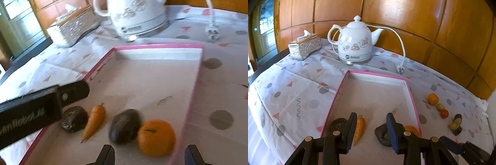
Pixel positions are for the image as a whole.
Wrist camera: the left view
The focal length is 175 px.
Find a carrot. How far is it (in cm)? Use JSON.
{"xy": [95, 121], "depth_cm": 22.8}
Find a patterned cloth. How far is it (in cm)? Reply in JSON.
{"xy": [238, 63], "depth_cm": 26.2}
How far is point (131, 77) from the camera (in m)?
0.303
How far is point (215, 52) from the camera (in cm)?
28.8
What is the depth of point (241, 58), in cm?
26.4
